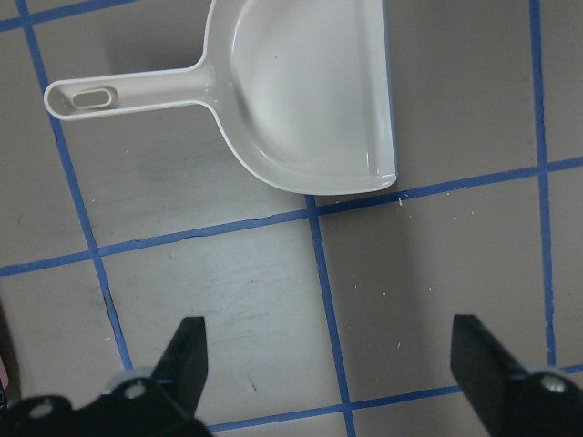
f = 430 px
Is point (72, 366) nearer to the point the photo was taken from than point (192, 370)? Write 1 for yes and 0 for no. 0
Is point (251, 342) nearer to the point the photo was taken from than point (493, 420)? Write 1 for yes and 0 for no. 0
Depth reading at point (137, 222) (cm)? Depth: 45.4cm.
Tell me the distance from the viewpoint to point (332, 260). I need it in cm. Somewhere near 46.1cm.
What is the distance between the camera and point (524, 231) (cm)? 45.0cm.
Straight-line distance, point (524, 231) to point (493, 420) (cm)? Estimated: 39.1cm.
